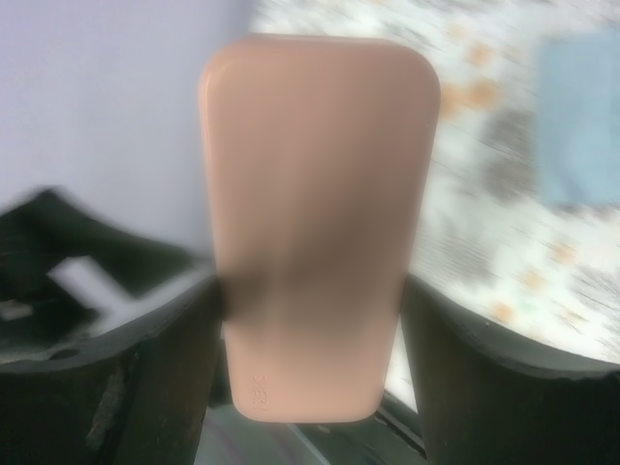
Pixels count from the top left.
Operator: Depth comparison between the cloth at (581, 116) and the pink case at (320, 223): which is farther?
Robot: The cloth
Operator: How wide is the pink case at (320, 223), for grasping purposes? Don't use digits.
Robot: Seven centimetres
